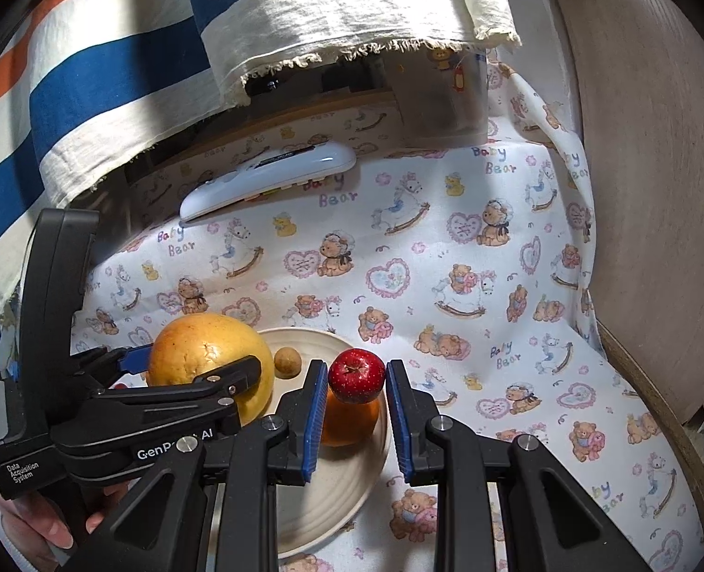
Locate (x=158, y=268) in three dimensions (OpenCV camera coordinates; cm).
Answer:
(-16.7, -1.6, 20.6)

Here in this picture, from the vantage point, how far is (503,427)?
166mm

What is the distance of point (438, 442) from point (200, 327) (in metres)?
0.159

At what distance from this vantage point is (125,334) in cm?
23.6

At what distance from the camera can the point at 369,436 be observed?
0.511 ft

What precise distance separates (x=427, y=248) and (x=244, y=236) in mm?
142

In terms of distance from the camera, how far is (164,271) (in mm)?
208

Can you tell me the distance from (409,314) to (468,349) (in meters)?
0.059

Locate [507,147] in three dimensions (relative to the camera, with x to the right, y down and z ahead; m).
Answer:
(0.125, -0.113, 0.187)

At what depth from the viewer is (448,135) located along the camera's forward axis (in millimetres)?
196

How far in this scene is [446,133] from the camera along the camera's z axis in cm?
19.7

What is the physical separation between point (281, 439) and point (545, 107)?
0.926 ft

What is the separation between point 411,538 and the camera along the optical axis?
10.7 cm

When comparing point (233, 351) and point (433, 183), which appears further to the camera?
point (433, 183)

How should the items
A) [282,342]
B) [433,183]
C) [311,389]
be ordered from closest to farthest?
[311,389] < [433,183] < [282,342]

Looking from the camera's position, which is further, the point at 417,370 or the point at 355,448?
the point at 417,370

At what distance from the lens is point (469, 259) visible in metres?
0.213

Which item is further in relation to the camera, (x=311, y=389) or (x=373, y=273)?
(x=373, y=273)

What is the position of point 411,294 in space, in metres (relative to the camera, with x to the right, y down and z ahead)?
(0.049, 0.007, 0.233)

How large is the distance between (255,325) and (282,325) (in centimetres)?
2.6

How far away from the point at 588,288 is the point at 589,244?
42 millimetres

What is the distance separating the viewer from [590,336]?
0.201m

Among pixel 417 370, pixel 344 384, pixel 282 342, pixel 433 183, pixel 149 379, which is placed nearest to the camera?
pixel 344 384
